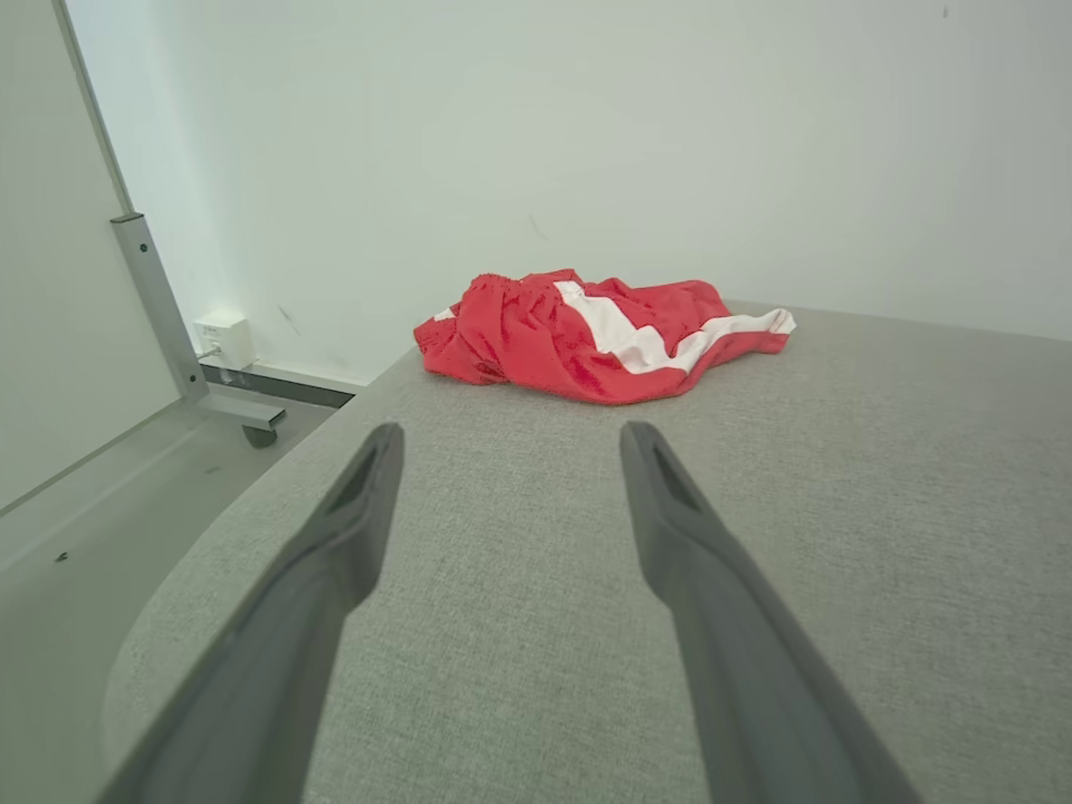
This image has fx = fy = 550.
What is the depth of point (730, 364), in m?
0.379
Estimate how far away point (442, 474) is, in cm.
31.2
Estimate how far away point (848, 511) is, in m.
0.261
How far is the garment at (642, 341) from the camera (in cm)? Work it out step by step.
True size ≈ 26.2 cm
Edges: (423, 323), (775, 353)
Size in the image = sqrt((775 - 423)^2 + (353 - 323)^2) = 353 px
Depth = focal length * true size / size in the image = 550 * 26.2 / 353 = 40.8 cm
